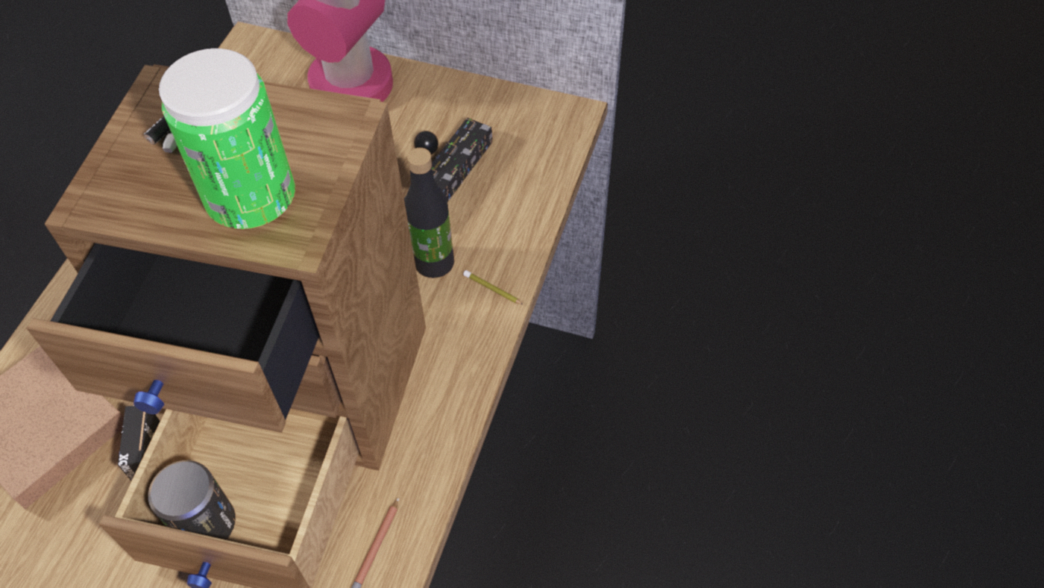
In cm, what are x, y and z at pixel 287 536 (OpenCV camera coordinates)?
(-28.8, 29.8, 120.5)

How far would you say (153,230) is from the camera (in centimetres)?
94.1

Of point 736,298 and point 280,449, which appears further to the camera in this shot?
point 736,298

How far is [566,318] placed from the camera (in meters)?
2.23

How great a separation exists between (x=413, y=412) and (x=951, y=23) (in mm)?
2275

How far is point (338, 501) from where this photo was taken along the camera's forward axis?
1220 mm

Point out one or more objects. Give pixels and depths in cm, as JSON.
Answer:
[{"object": "plug", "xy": [169, 143], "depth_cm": 99.2}, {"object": "pen", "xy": [375, 545], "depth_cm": 120.8}]

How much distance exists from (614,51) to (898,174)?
4.199 feet

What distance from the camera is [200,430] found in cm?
128.4

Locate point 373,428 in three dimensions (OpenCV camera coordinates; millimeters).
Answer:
(-183, 166, 1210)

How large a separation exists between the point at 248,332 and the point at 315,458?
28.4 cm

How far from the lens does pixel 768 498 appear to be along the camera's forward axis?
6.687ft

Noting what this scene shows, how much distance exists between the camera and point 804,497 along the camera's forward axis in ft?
6.69

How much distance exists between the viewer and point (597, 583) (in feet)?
6.37

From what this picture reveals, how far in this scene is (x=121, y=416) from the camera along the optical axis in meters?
1.30

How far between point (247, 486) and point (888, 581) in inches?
51.87

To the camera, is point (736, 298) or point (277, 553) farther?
point (736, 298)

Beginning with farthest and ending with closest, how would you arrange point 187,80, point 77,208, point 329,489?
1. point 329,489
2. point 77,208
3. point 187,80
